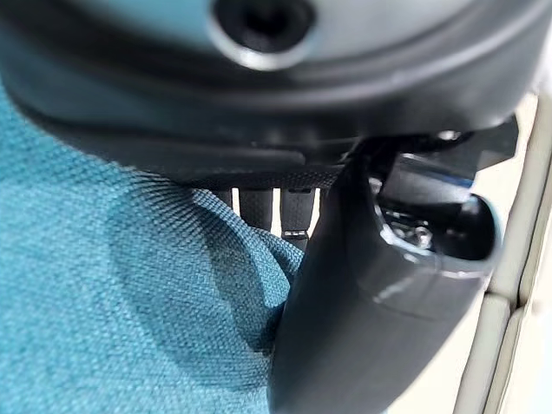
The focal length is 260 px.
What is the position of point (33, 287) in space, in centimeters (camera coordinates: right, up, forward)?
(-6.6, -2.2, 7.4)

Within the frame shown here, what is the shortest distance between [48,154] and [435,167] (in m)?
0.101

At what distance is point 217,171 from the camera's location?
82mm

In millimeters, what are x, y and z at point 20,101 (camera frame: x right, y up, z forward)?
(-60, 24, 64)

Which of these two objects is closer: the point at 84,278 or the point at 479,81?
the point at 479,81

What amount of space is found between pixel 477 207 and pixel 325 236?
0.040 metres

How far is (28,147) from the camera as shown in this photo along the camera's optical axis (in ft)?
0.238

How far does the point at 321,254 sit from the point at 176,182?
0.166ft

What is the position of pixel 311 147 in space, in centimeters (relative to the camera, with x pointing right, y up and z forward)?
(0.9, 1.5, 6.7)

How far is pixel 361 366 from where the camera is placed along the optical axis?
0.248 ft

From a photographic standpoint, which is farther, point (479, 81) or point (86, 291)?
point (86, 291)

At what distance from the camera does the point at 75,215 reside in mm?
81

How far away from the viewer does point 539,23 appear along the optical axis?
0.041 m

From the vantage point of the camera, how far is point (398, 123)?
0.056 metres

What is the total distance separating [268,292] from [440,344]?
0.178 feet

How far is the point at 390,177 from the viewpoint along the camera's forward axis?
6.6 cm

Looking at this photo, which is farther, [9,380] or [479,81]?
[9,380]

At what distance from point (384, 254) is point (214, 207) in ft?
0.180

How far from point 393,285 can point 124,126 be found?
7.4cm

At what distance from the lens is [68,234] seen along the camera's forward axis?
3.13 inches

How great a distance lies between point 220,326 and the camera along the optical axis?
8.8 centimetres
